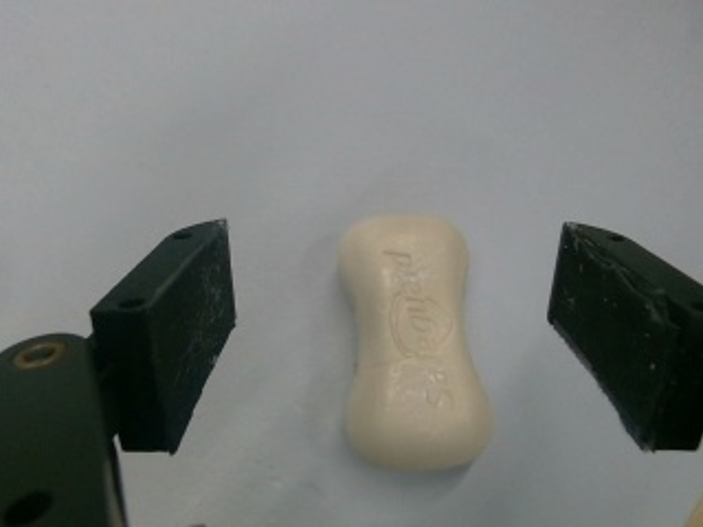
please estimate depth for the soap bar at (416, 339)

Roughly 16.2 centimeters

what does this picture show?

it shows an open black gripper over a cream bar of soap on a pale surface.

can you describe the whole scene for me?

a cream-colored bar of soap with lettering pressed into it is lying on a plain, pale surface. two black gripper fingers are open on either side of it. a small bit of something tan just peeks in at the bottom right corner.

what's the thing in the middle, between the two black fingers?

it's a cream-colored bar of soap.

Is the surface at (258, 400) more than 40 centimeters from where the picture was taken? (Y/N)

N

dist the soap bar at (416, 339) to the surface at (88, 69)?

Roughly 20.2 centimeters

What's the camera depth reading for the surface at (12, 321)?

Roughly 18.9 centimeters

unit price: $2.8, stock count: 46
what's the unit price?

the unit price is $2.8.

